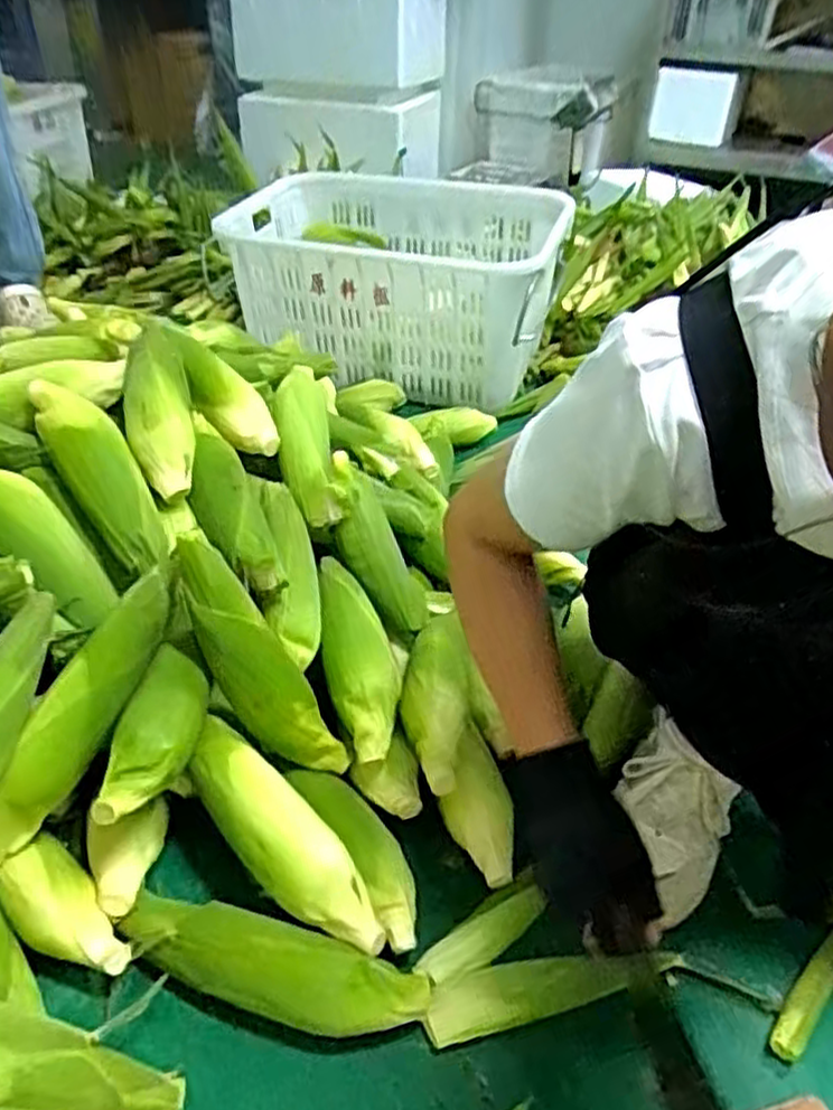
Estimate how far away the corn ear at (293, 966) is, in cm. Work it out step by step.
Endpoints: (127, 916), (421, 1019)
True span ≈ 24.0 cm
Apparent span = sqrt((421 - 127)^2 + (1019 - 916)^2) = 312 px
Focal length ≈ 820 px
Depth = focal length * true span / apparent span = 820 * 24.0 / 312 = 63.1 cm
